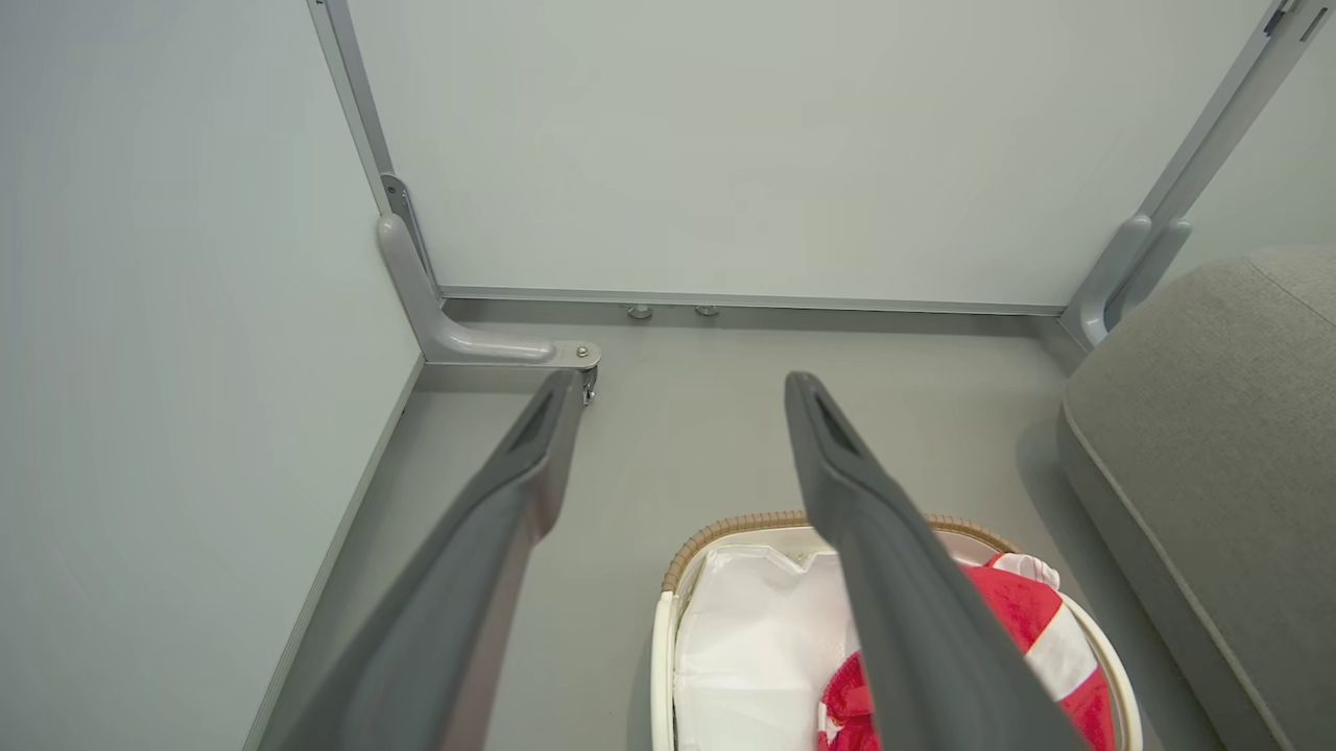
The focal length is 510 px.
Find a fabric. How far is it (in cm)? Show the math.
Location: (1198, 405)
Edge pixels: (1197, 269), (1197, 697)
Span in pixels = 697 - 269 = 428 px
True span ~ 37.3 cm
Depth = focal length * true span / span in pixels = 510 * 37.3 / 428 = 44.4 cm
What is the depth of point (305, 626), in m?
0.39
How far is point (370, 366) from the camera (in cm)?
47.7
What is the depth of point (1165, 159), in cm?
59.9
